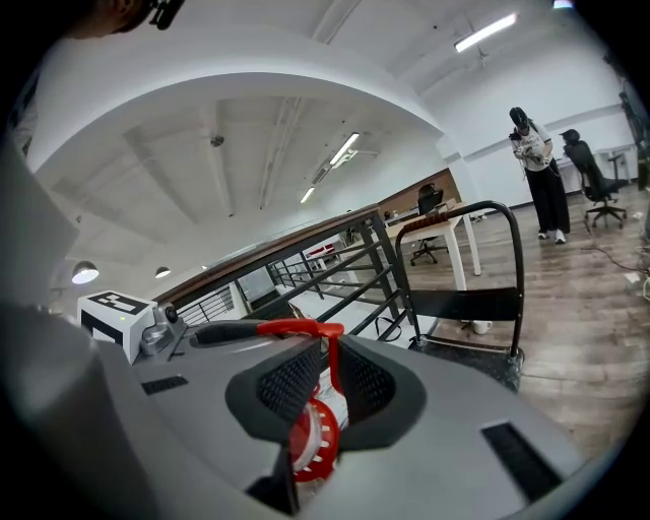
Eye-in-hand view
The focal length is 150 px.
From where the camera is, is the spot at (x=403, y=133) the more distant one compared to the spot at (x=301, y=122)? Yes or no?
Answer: Yes.
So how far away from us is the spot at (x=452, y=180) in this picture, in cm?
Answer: The spot at (x=452, y=180) sits about 279 cm away.
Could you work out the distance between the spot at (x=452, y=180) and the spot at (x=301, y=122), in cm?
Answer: Just about 364 cm.
